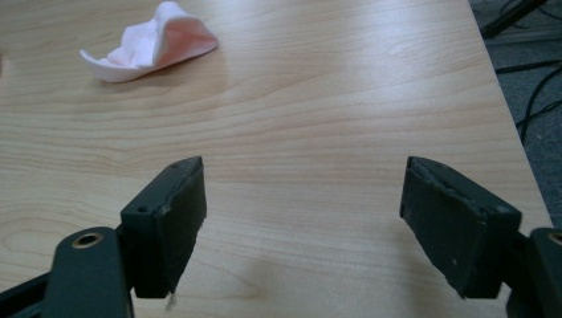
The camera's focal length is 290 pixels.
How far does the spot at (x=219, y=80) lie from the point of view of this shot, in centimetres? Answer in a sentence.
The spot at (x=219, y=80) is at a depth of 20.5 centimeters.
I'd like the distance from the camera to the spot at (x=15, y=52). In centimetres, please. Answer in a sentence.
In this image, the depth of the spot at (x=15, y=52) is roughly 34.3 centimeters.
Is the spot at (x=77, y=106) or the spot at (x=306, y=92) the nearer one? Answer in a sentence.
Comparing how far the spot at (x=77, y=106) and the spot at (x=306, y=92) are from the camera, the nearer is the spot at (x=306, y=92).
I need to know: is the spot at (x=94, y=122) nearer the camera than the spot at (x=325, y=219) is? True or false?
false
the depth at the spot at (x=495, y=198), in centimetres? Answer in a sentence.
The range from the camera to the spot at (x=495, y=198) is 6.6 centimeters.
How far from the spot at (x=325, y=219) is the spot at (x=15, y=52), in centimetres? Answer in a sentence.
Taking depth into account, the spot at (x=15, y=52) and the spot at (x=325, y=219) are 43.1 centimeters apart.
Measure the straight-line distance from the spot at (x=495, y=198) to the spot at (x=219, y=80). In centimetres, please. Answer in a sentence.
The straight-line distance between the spot at (x=495, y=198) and the spot at (x=219, y=80) is 18.0 centimeters.
